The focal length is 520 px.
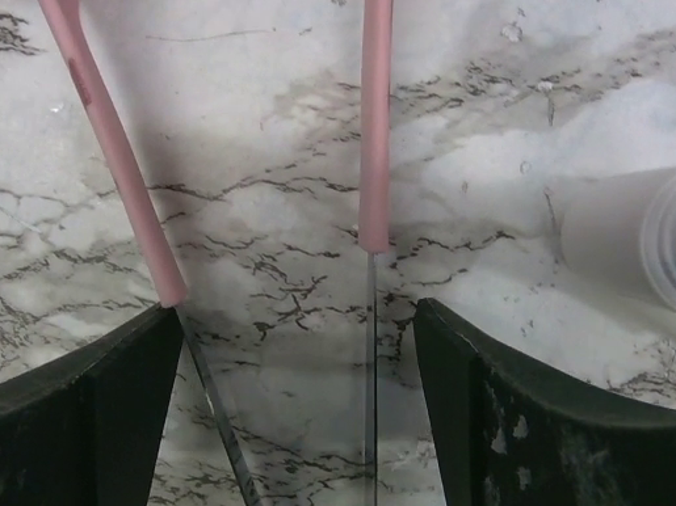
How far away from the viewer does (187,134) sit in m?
0.150

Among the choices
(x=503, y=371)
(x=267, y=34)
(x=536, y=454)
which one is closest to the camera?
(x=536, y=454)

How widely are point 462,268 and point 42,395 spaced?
11.5cm

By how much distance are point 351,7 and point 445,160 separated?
0.174ft

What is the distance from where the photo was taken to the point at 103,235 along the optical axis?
0.495 ft

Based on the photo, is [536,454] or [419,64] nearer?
[536,454]

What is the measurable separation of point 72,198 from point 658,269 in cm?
15.2

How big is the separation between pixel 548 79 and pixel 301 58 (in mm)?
73

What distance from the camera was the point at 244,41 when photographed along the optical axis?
0.489ft

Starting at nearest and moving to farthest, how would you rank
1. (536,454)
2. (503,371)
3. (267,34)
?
(536,454) < (503,371) < (267,34)

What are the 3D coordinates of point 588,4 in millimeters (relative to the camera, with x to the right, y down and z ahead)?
(74, -73, 152)

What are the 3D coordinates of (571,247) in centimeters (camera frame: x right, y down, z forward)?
(6.4, -0.2, 14.2)

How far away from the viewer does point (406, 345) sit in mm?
156

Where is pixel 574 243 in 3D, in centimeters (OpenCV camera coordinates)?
(6.3, -0.3, 14.0)

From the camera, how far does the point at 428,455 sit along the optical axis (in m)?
0.159

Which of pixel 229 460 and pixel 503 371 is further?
pixel 229 460

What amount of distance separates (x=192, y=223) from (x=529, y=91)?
0.107 m

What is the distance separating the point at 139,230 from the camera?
0.139m

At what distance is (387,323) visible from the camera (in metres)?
0.156

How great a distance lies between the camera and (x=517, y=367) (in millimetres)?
93

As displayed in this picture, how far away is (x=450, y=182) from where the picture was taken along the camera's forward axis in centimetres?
15.4

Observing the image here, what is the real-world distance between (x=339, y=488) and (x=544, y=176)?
11.3 cm
